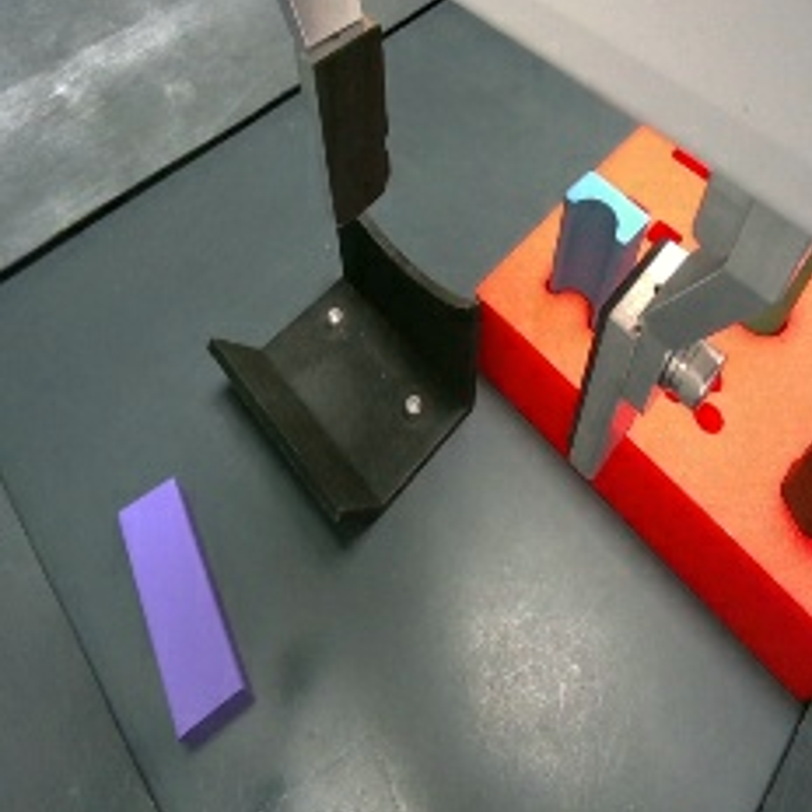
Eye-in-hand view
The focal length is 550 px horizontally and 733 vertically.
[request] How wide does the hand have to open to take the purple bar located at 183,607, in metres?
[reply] about 0.034 m
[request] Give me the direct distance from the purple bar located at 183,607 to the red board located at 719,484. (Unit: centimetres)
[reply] about 26.8 cm
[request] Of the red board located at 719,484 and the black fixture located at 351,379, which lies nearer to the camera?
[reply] the red board
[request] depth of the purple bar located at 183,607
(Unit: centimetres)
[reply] about 26.8 cm
